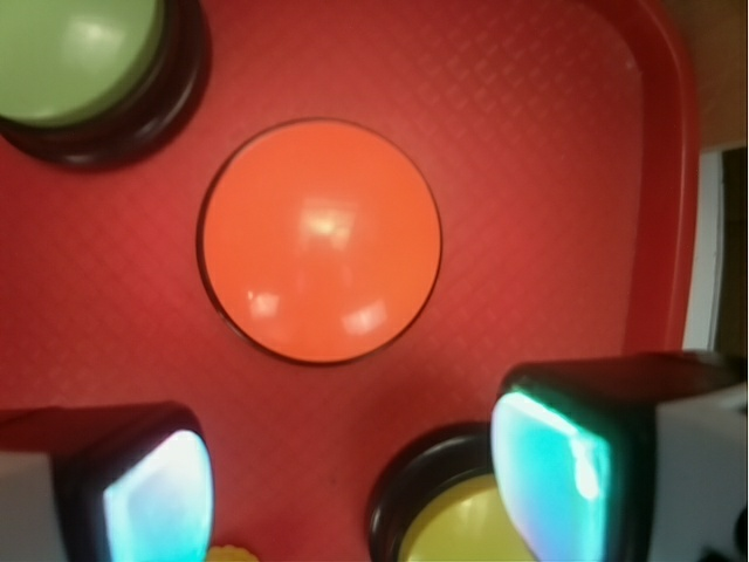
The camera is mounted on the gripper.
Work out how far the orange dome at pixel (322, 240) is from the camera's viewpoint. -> roughly 11.8 cm
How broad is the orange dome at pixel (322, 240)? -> roughly 7.4 cm
